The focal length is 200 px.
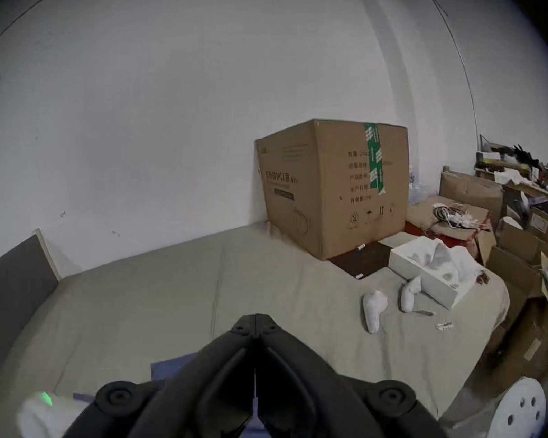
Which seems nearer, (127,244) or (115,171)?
(115,171)

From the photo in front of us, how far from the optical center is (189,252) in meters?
0.903

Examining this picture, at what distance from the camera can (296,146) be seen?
2.283 feet

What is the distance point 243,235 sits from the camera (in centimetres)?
102.2

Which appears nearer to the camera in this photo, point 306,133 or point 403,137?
point 306,133

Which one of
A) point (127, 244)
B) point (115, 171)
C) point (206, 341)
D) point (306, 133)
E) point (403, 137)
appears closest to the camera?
point (206, 341)

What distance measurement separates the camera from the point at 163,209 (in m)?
0.973

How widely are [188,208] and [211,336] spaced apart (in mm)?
788

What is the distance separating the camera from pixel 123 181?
2.765ft

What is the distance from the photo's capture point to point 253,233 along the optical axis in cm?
103.9

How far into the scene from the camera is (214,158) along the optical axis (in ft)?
3.369

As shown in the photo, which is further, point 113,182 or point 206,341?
point 113,182

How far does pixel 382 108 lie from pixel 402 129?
3.358 feet

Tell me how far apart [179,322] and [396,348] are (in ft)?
1.831

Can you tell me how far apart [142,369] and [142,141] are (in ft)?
3.371

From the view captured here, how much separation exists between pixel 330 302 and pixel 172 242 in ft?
3.031

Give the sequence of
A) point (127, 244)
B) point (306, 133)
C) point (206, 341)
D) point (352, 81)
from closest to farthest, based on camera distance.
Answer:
point (206, 341), point (306, 133), point (127, 244), point (352, 81)

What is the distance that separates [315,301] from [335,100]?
53.04 inches

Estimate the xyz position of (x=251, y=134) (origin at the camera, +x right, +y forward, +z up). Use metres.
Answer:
(-0.123, 1.074, 0.494)

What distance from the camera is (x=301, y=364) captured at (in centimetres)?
6.0

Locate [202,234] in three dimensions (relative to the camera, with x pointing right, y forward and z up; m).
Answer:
(-0.415, 1.094, -0.089)

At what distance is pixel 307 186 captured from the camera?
0.694 meters

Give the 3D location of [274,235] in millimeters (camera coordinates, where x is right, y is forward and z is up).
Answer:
(2, 984, -80)
